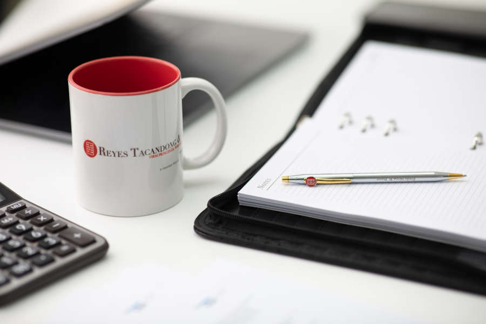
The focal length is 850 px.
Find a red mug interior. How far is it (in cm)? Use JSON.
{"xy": [125, 75], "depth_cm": 62.0}
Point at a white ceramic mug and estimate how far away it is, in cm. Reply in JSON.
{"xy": [134, 134], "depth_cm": 57.0}
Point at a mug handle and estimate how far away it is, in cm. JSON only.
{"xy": [219, 125], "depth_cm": 63.2}
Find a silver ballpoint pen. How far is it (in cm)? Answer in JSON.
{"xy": [369, 178], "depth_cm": 60.8}
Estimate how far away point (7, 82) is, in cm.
77.7
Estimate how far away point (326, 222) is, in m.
0.582
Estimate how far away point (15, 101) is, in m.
0.740
